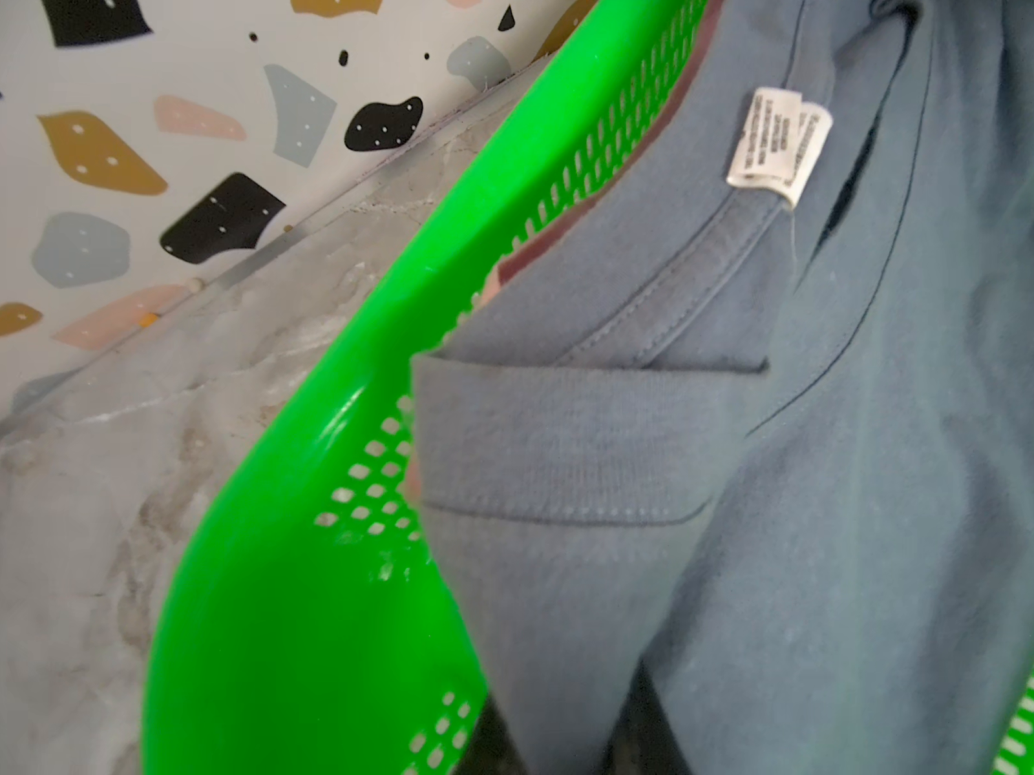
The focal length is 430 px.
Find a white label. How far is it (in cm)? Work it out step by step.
Pixel: (779, 144)
Edges: (742, 131), (818, 158)
Apparent size = √((818 − 742)² + (158 − 131)²) = 81 px
Actual size ≈ 2.0 cm
Depth = focal length × actual size / apparent size = 430 × 2.0 / 81 = 10.6 cm
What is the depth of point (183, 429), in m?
0.203
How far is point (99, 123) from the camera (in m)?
0.169
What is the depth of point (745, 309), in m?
0.095
